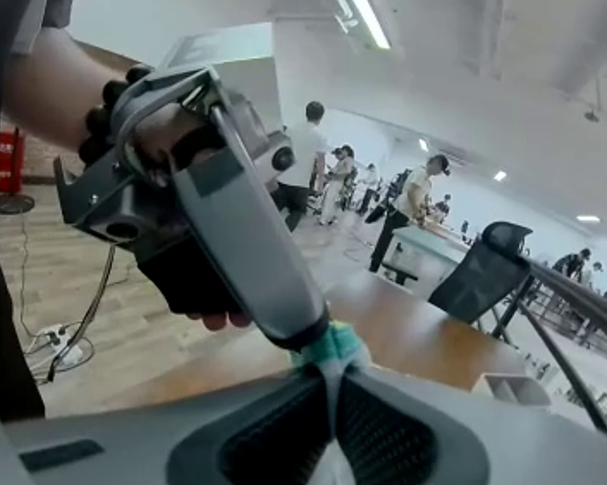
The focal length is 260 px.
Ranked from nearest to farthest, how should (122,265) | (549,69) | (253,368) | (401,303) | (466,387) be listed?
(253,368)
(466,387)
(401,303)
(122,265)
(549,69)

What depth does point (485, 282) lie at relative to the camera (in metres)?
1.05

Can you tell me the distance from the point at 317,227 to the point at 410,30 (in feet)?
11.26

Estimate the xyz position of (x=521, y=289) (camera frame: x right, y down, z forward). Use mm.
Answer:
(1156, 263, 1086)

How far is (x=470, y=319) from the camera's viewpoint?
1017 millimetres

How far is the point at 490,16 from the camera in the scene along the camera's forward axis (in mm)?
1801

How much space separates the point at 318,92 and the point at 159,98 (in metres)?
5.17

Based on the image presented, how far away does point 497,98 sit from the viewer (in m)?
2.97

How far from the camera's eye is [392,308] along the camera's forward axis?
69.6 cm

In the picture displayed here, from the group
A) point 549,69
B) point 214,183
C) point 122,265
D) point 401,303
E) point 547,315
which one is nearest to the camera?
point 214,183

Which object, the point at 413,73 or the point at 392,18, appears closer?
the point at 392,18

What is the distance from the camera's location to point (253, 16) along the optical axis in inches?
110.11

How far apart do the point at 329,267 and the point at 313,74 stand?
3.54 m

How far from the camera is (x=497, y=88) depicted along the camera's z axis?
9.595 ft

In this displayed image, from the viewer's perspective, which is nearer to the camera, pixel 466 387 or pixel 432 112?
pixel 466 387

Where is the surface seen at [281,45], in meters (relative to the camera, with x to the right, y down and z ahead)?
(-0.409, -3.011, 3.393)

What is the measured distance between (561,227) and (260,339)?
524.3 centimetres

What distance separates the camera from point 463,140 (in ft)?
11.24

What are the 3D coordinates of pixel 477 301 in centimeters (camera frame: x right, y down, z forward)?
(81.0, 28.7, 103.9)

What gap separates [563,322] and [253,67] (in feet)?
17.82

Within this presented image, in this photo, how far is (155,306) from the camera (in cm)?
141.4

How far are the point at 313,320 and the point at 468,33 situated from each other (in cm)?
420.8

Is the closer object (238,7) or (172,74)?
(172,74)
